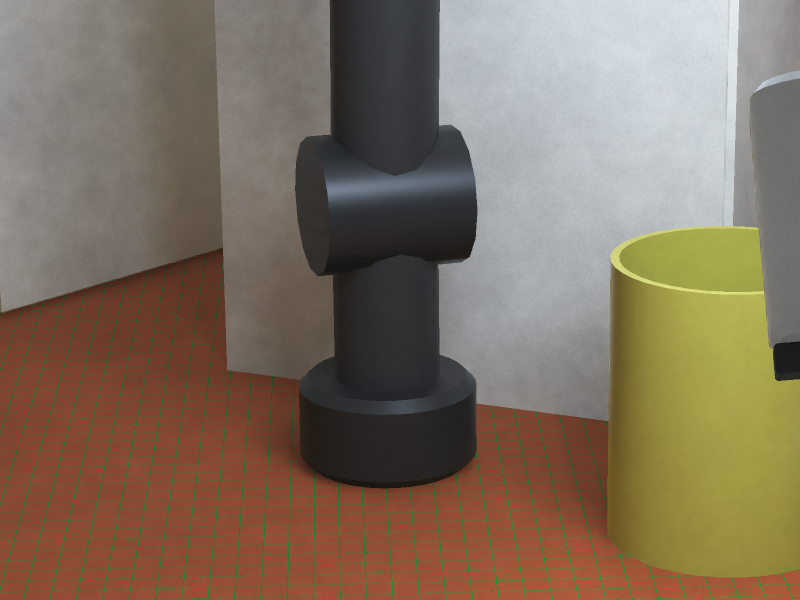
Tell me whether the spot at (703, 487) is closer to the camera than the spot at (250, 12). True or false?
True.

Q: distance between the spot at (80, 493) and the spot at (501, 266)? Tell me briefly.
The distance is about 194 millimetres.

Is the spot at (501, 266) in excess of 1600 millimetres from the lens? True or false?
False.

Looking at this photo, what's the depth of the spot at (65, 353)? Tell me briefly.
1131 millimetres from the camera.

How far does the camera sit from the spot at (80, 493)? Tell me briefly.
About 975 millimetres from the camera.

Tell me how far into the scene the spot at (330, 371) sits, measured from the camera. Tell me briefly.
Maybe 998 millimetres.

Please tell me the depth of the spot at (543, 300) as seen from the camera. Tell me briefly.
1038 millimetres, roughly.

